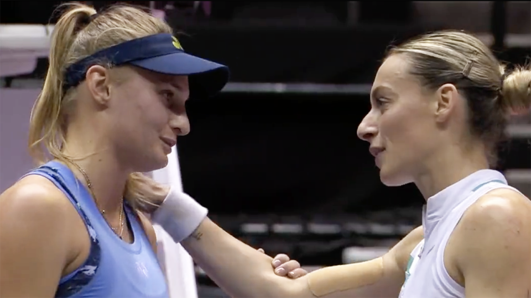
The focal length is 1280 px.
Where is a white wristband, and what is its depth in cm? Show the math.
Position in the image: (179, 214)
Endpoints: (152, 213), (206, 217)
Size in the image = √((206 − 152)² + (217 − 213)²) = 54 px
Real size ≈ 8.3 cm
Depth = focal length × real size / size in the image = 1280 × 8.3 / 54 = 196.7 cm
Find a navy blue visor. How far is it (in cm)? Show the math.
Position in the image: (156, 61)
Endpoints: (69, 66), (227, 69)
Size in the image = √((227 − 69)² + (69 − 66)²) = 158 px
Real size ≈ 21.6 cm
Depth = focal length × real size / size in the image = 1280 × 21.6 / 158 = 175.0 cm
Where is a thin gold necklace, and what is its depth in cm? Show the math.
Position in the image: (98, 205)
Endpoints: (70, 160), (123, 238)
Size in the image = √((123 − 70)² + (238 − 160)²) = 94 px
Real size ≈ 12.7 cm
Depth = focal length × real size / size in the image = 1280 × 12.7 / 94 = 172.9 cm
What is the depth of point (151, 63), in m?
1.742
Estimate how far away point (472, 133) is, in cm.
170.9
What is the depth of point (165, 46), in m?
1.776
